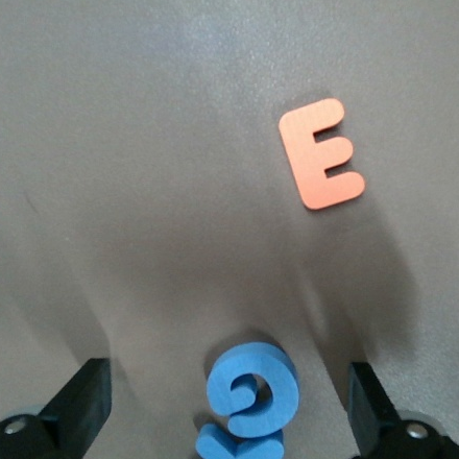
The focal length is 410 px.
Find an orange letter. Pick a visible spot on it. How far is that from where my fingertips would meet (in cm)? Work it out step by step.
Where the fingertips would meet: pixel (230, 381), depth: about 16.4 cm
Orange letter: pixel (311, 156), depth: about 12.7 cm
Ahead = object depth - fingertip depth = 12.7 - 16.4 = -3.7 cm
Right of the fingertips: about 2.8 cm
Down from the fingertips: about -8.5 cm
Distance = sqrt(ahead^2 + right^2 + down^2) = sqrt((-3.7)^2 + 2.8^2 + (-8.5)^2) = 9.7 cm
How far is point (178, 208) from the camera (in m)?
0.140
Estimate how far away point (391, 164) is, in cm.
13.2
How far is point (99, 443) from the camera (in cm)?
15.6
